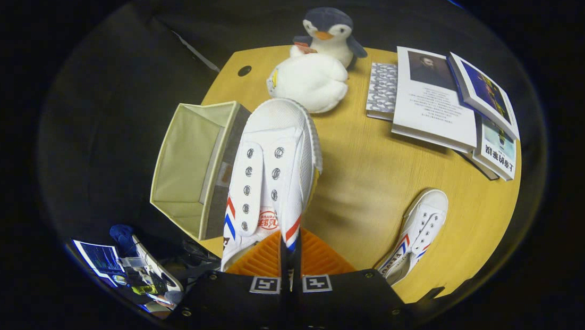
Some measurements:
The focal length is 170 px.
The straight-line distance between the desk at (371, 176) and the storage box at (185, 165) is 17 in.
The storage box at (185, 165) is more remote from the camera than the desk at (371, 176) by 2 in.
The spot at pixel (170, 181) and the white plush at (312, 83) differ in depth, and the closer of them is the white plush at (312, 83).
